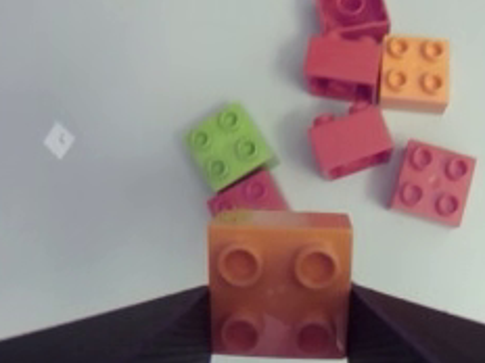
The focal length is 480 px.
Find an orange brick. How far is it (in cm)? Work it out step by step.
Location: (276, 249)
Edges: (210, 284), (350, 284)
Span in the image = 350 - 210 = 140 px
Actual span ≈ 2.9 cm
Depth = focal length · actual span / span in the image = 480 · 2.9 / 140 = 9.9 cm
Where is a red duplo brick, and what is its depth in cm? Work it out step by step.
Location: (352, 136)
Edges: (315, 152), (386, 127)
Span in the image = √((386 - 315)² + (152 - 127)²) = 75 px
Actual span ≈ 3.1 cm
Depth = focal length · actual span / span in the image = 480 · 3.1 / 75 = 19.8 cm
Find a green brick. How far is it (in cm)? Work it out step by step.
Location: (226, 144)
Edges: (199, 167), (257, 129)
Span in the image = √((257 - 199)² + (167 - 129)²) = 69 px
Actual span ≈ 3.1 cm
Depth = focal length · actual span / span in the image = 480 · 3.1 / 69 = 21.6 cm
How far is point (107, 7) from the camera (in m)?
0.263
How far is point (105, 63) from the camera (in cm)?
25.6
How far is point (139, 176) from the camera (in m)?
0.240
